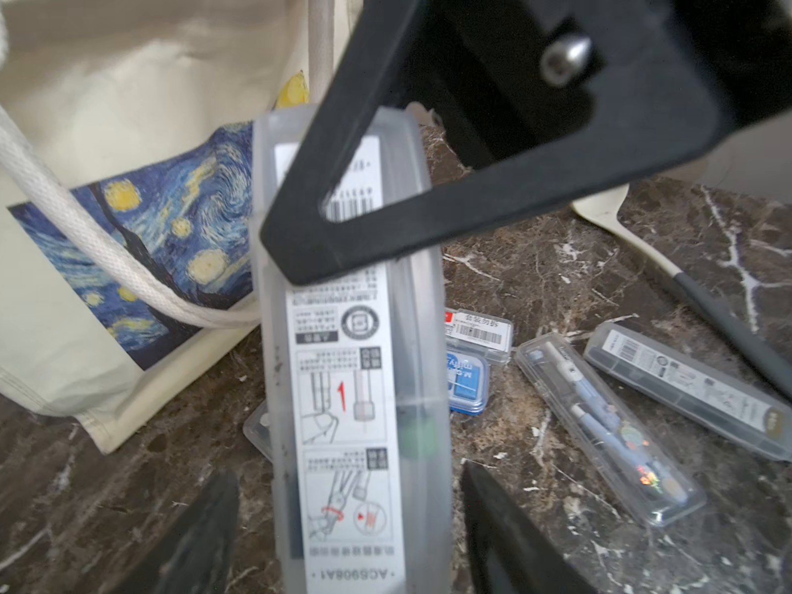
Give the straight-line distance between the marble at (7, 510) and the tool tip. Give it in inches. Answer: ~13.6 in.
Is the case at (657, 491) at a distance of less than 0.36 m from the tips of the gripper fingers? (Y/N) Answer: Y.
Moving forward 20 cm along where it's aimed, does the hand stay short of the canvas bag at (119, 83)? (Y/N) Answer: N.
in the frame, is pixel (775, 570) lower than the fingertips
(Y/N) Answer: Y.
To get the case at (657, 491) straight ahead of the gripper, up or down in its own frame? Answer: Down.
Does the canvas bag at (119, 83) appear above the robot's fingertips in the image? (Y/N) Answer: Y.
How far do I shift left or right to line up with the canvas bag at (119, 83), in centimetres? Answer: 11.1 cm to the left.
